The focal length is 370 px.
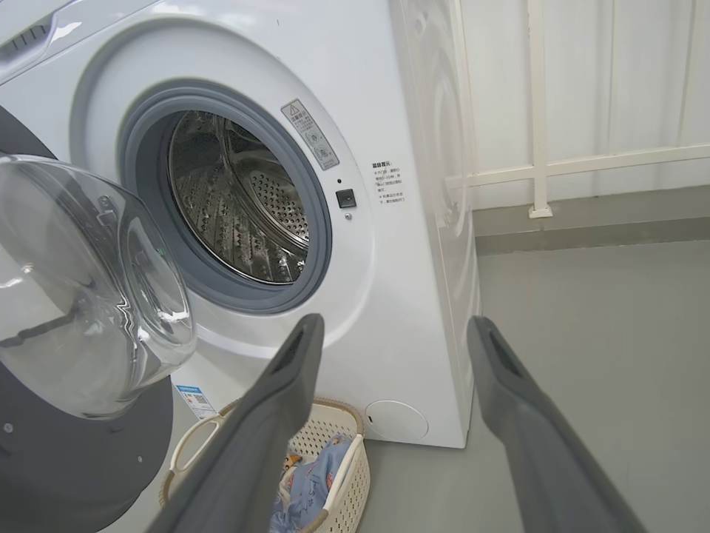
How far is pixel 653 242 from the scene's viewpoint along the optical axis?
957mm

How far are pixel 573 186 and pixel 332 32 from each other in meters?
1.114

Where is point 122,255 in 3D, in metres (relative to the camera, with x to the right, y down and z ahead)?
(-0.236, -0.011, 0.384)

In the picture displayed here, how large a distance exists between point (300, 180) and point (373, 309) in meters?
0.185

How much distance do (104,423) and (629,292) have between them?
0.996 meters

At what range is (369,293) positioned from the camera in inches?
18.33

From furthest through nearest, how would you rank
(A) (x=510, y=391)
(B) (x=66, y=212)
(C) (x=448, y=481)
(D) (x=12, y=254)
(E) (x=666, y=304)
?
(E) (x=666, y=304) → (C) (x=448, y=481) → (B) (x=66, y=212) → (D) (x=12, y=254) → (A) (x=510, y=391)

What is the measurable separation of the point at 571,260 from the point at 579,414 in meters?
0.558

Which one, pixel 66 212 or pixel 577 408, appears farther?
pixel 577 408

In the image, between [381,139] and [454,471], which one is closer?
[381,139]

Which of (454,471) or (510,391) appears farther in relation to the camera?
(454,471)

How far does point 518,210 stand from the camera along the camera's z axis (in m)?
1.185

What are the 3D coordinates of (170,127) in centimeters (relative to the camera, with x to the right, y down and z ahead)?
(-25.2, -18.9, 51.2)

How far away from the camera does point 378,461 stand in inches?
23.88

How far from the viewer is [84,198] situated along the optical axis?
366 mm

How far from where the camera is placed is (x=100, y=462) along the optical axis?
0.318 meters

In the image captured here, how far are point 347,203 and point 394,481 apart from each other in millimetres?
442

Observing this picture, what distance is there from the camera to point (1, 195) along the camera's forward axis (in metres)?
0.297

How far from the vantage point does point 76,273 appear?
329 millimetres

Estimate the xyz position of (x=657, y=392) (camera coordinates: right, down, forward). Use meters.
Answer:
(0.510, 0.214, 0.565)

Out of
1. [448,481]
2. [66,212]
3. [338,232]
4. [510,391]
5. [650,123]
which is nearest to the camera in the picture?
[510,391]

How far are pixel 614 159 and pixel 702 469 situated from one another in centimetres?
82.9

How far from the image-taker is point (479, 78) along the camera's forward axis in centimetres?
101.6
